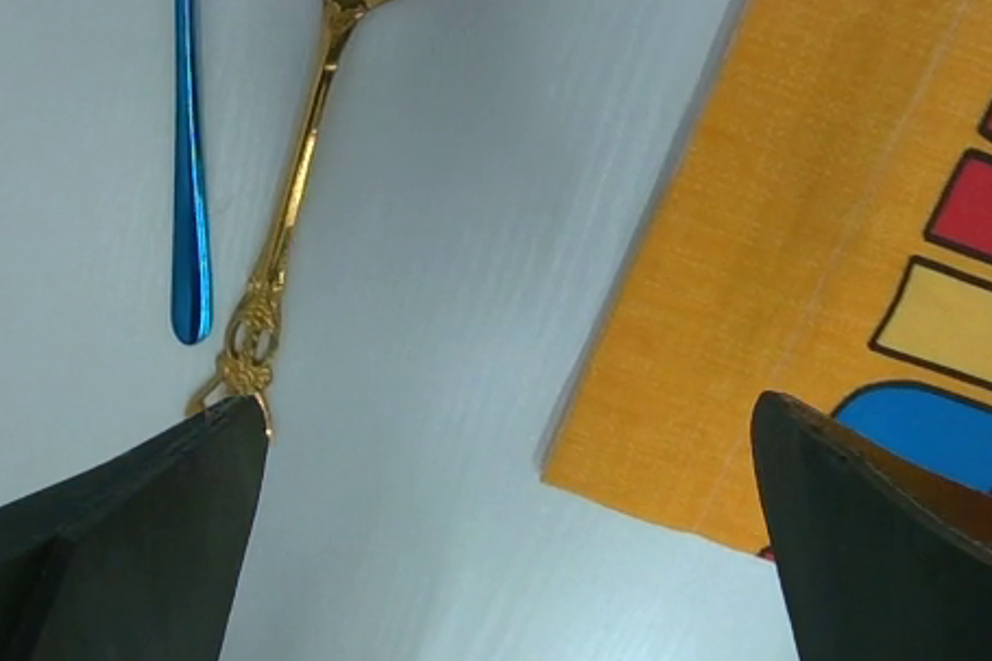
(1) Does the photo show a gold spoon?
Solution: Yep
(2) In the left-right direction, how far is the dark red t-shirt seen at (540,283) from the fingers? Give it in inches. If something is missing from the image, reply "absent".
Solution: absent
